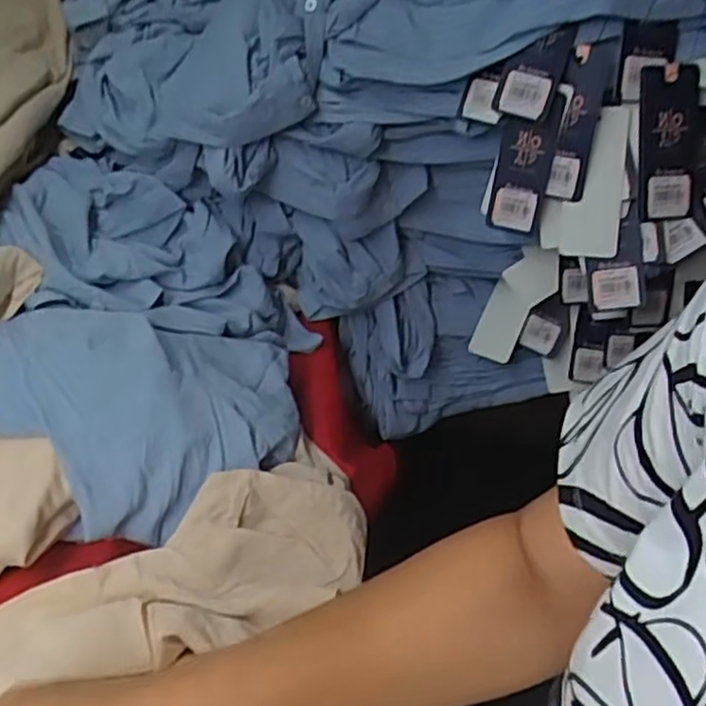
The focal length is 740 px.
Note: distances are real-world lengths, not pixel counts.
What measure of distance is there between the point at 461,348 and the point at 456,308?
44 mm

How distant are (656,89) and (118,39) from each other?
0.464m

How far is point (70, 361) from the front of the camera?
1.663ft

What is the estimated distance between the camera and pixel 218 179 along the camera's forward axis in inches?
24.91

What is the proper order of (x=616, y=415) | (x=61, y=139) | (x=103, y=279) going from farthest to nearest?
(x=61, y=139)
(x=103, y=279)
(x=616, y=415)

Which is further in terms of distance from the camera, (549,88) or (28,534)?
(549,88)

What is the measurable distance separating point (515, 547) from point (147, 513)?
0.815 feet

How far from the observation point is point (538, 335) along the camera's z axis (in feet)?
2.415

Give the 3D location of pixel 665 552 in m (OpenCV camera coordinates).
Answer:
(0.107, 0.068, 0.251)

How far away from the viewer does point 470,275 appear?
28.39 inches

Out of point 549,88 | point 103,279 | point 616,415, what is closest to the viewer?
point 616,415

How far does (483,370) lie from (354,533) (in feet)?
0.983

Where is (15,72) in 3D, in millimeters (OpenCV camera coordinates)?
(-307, -256, 676)

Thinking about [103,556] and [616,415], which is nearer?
[616,415]

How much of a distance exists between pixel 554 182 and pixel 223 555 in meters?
0.373

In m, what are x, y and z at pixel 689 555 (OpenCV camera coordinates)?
(0.112, 0.067, 0.245)

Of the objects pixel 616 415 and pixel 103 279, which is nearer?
pixel 616 415

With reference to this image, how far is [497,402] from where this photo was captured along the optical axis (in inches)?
30.55

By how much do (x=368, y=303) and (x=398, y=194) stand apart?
10.8 cm

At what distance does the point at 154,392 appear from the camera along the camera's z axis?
1.671 feet

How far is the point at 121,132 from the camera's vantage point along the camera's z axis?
0.641m

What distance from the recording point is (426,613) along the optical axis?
0.359 meters

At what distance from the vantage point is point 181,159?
0.627 metres
